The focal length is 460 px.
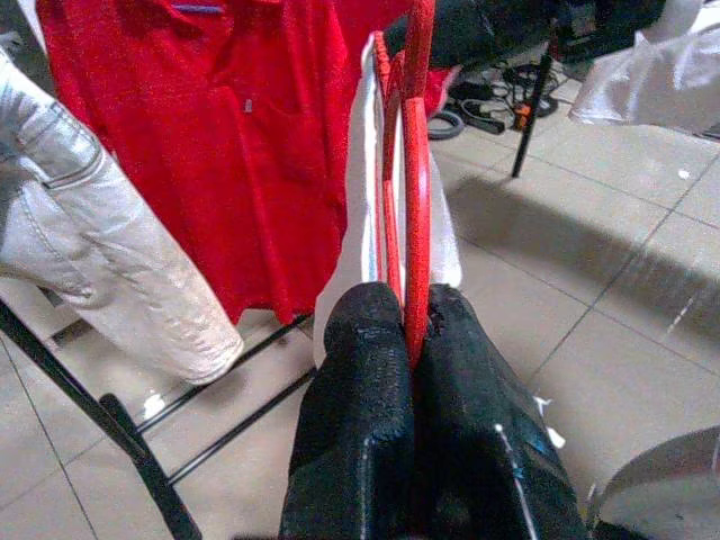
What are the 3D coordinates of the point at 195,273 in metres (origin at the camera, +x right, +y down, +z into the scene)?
(-0.205, 0.006, 0.550)

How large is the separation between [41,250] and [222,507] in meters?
0.585

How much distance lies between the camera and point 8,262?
1.603 ft

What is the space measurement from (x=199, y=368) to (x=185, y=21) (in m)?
0.420

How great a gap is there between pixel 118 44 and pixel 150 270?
0.266m

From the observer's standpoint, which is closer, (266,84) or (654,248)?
(266,84)

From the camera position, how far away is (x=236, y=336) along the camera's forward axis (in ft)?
2.113

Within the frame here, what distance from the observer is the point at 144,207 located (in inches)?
18.32

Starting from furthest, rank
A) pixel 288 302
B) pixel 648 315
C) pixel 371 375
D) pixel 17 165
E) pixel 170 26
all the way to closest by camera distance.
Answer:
pixel 648 315
pixel 288 302
pixel 170 26
pixel 17 165
pixel 371 375

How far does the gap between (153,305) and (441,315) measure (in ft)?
1.696

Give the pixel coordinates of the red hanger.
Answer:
(417, 169)

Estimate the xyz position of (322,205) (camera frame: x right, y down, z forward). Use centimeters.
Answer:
(-6.7, -9.9, 71.0)

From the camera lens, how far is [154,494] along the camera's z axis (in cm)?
83.5

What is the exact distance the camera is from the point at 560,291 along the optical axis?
1.173 meters

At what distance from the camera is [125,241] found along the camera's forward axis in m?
0.460

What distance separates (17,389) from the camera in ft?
3.329

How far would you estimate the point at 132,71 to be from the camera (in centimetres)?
54.2

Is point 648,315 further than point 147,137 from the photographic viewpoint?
Yes
